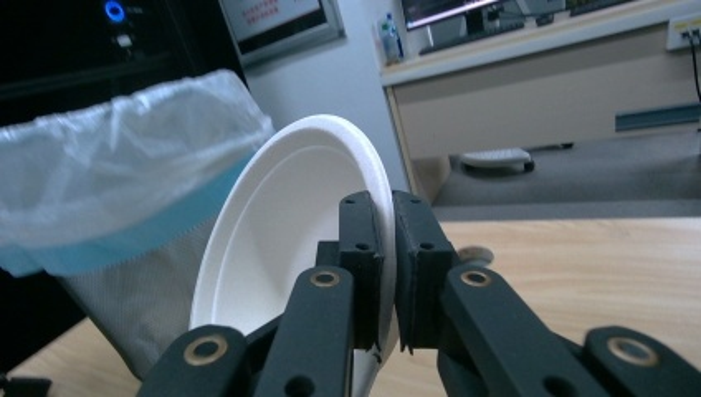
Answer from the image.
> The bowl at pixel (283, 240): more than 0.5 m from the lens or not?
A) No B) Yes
A
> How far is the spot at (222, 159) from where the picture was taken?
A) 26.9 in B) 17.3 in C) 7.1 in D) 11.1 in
D
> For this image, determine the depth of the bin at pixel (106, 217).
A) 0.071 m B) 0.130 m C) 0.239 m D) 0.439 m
C
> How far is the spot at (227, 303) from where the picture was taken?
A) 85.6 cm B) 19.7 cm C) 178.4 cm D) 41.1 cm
B
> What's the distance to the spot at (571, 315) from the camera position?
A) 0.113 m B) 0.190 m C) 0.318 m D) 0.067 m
C
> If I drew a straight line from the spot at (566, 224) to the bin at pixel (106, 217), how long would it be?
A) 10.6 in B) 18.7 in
B
